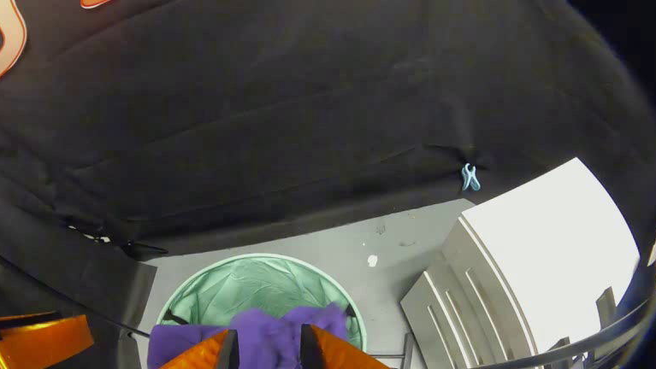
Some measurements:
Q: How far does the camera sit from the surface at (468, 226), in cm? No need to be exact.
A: 46 cm.
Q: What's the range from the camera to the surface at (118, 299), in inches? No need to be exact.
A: 31 in.
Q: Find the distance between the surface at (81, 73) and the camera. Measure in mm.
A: 369 mm.
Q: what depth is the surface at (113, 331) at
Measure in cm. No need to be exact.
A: 58 cm.
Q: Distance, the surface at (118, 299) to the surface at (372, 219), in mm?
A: 1199 mm.
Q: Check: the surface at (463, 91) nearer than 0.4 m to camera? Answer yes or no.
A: No.
